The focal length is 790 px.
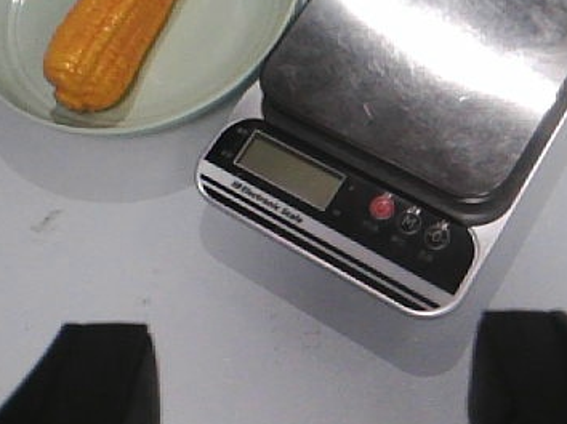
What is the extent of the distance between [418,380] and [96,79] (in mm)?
221

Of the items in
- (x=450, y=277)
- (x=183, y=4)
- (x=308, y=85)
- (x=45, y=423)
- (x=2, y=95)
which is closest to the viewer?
(x=45, y=423)

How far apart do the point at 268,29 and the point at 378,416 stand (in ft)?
0.71

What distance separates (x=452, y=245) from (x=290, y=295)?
0.274 ft

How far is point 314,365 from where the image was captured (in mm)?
375

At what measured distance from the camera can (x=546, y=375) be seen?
0.10 m

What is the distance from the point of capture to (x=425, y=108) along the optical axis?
1.224 ft

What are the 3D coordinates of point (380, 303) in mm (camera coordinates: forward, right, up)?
(382, 47, -44)

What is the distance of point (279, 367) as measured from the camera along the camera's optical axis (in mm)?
378

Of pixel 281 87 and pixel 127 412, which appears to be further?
pixel 281 87

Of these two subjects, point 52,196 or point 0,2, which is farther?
point 0,2

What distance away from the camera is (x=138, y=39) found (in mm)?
430

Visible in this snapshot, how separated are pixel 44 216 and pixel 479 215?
0.23m

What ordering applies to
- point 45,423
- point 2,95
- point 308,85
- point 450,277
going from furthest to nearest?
point 2,95 → point 308,85 → point 450,277 → point 45,423

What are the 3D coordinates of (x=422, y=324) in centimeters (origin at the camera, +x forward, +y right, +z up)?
(37.4, 6.5, -5.2)

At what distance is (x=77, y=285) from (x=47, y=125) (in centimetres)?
10.1

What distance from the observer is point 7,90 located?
1.446 ft

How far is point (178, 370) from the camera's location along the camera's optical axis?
1.264 ft

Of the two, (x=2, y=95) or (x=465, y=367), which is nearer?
(x=465, y=367)

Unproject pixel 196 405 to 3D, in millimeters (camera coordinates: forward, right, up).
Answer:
(377, -41, -90)

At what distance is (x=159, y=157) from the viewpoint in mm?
432

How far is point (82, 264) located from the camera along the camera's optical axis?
0.41 meters

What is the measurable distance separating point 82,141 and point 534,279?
9.90 inches
